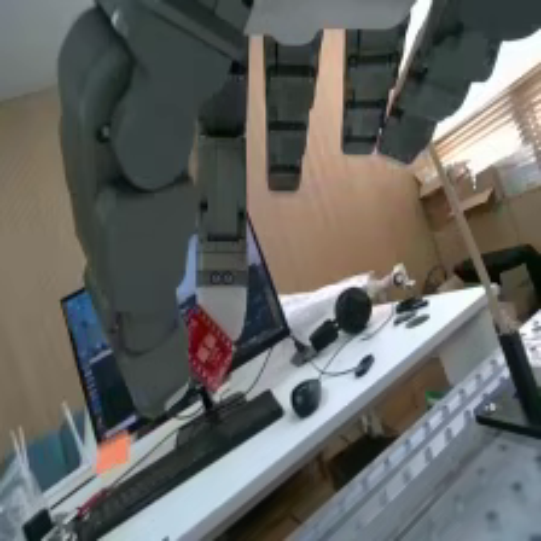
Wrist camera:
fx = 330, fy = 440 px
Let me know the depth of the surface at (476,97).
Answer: 290.4 cm
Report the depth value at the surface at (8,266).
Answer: 225.7 cm
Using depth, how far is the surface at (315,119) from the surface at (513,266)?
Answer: 183.0 cm
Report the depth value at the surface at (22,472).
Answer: 81.2 cm
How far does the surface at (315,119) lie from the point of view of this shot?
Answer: 307.6 cm
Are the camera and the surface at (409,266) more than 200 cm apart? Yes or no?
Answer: Yes
